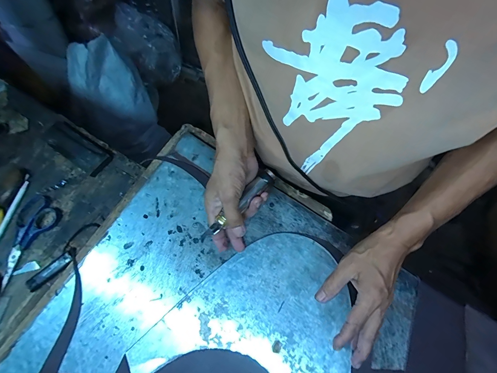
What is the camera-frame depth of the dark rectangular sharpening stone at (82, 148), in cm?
53.6
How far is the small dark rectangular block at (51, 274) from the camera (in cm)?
46.1
